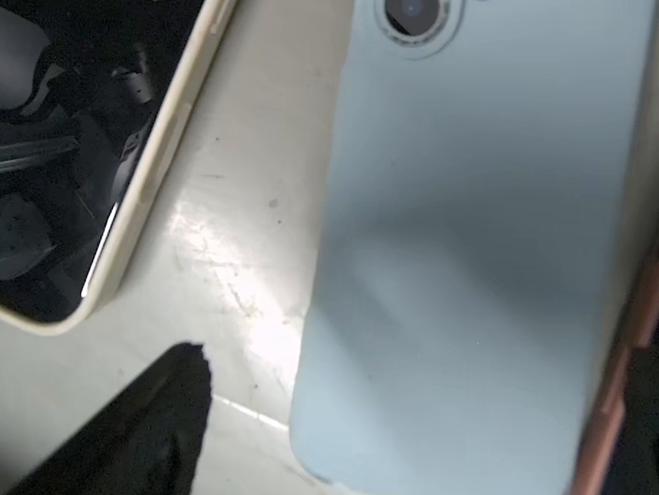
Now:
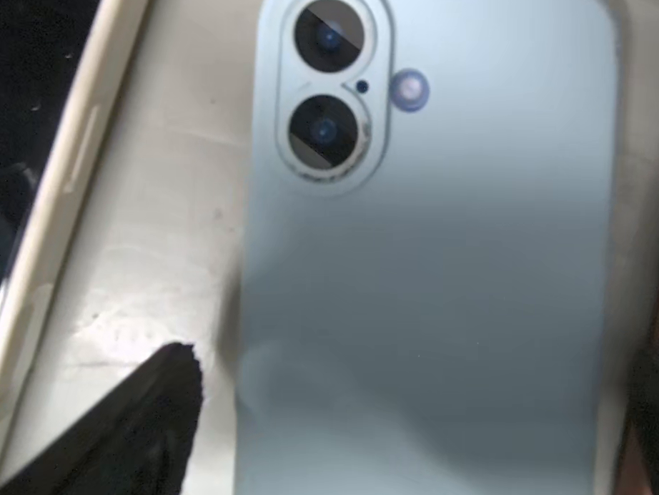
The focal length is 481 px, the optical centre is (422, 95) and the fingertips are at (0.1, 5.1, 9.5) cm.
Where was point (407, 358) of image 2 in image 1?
[460, 198]
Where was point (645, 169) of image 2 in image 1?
out of view
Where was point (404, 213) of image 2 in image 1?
[470, 80]
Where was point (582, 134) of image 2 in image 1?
[621, 33]
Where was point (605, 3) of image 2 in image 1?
out of view
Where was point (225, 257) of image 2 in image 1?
[320, 108]
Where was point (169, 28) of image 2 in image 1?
out of view
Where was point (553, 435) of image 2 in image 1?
[570, 294]
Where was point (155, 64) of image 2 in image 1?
out of view
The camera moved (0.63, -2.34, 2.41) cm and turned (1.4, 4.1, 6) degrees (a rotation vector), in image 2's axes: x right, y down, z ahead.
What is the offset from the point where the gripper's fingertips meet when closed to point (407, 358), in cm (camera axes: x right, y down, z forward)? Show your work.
Match in image 1: (460, 198)
Lens distortion: small
Corrected for the turn = (460, 198) rotated by (-1.4, -4.1, -6) degrees = (437, 207)
Parallax in y = 207 - 358 = -151 px
Pixels from centre = 207 - 95 = 112 px
Depth = (focal length × move down - pixels from centre × move ahead) / parallax = (481 × (-2.34) - 112 × 2.41) / (-151) = (-1125.54 - 269.92) / (-151) = -1395.46 / (-151) = 9.2 cm
Right of the camera ≈ -0.3 cm
Down from the camera ≈ 4.7 cm
From the fingertips = (right, down, depth) - fingertips = (-0.3, 4.7, 9.2) - (0.1, 5.1, 9.5) = (-0.4, -0.4, -0.3) cm
If I closed now, would that point be between the fingertips? yes
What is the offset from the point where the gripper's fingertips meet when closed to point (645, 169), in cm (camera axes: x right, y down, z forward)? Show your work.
Match in image 1: out of view, so can't triangulate
Estimated depth ≈ 10.7 cm
Right of the camera ≈ 5.0 cm
Down from the camera ≈ 1.5 cm
From the fingertips = (right, down, depth) - fingertips = (5.0, 1.5, 10.7) - (0.1, 5.1, 9.5) = (4.9, -3.6, 1.2) cm
If I closed now, would that point be between the fingertips? no
